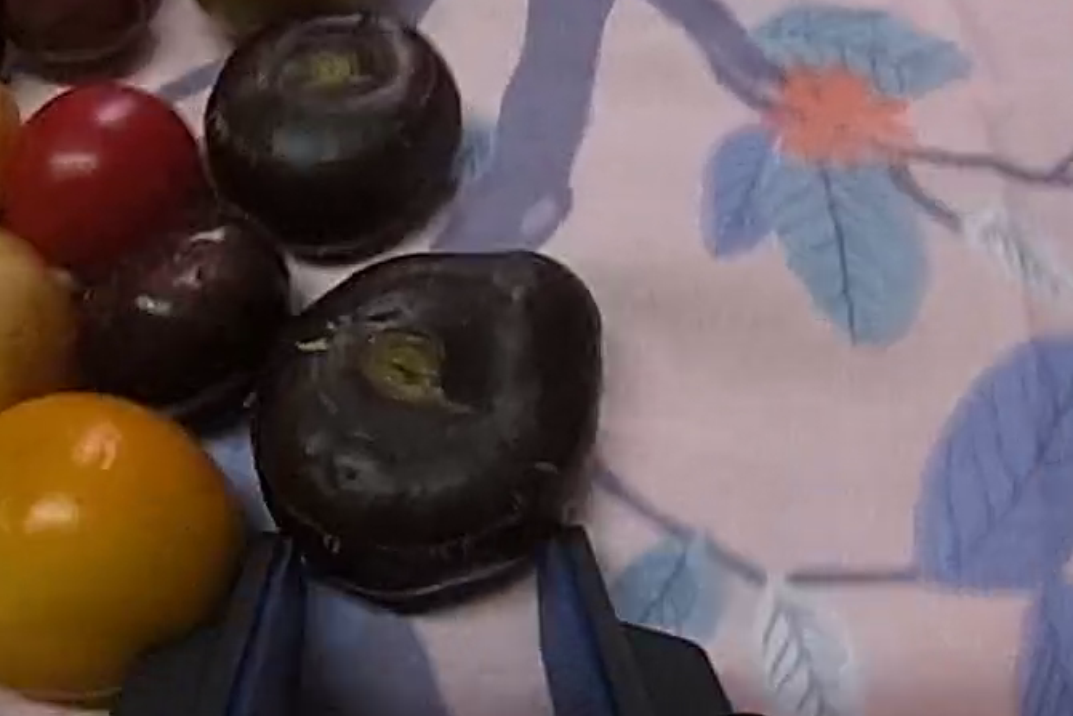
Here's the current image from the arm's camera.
**Question:** Were the red tomato at (104, 172) swapped with the dark wrinkled fruit at (425, 410), would the red tomato at (104, 172) move toward the left side of the frame?
**Answer:** No

**Question:** To drag the dark wrinkled fruit at (425, 410) away from the red tomato at (104, 172), should I pull it rightward in the picture?
**Answer:** Yes

**Question:** After applying np.flipud to the image, which would appear higher, the red tomato at (104, 172) or the dark wrinkled fruit at (425, 410)?
**Answer:** The dark wrinkled fruit

**Question:** Treating the image as a 2D array with row 0 at the bottom, is the dark wrinkled fruit at (425, 410) in a lower-numbered row than the red tomato at (104, 172)?
**Answer:** Yes

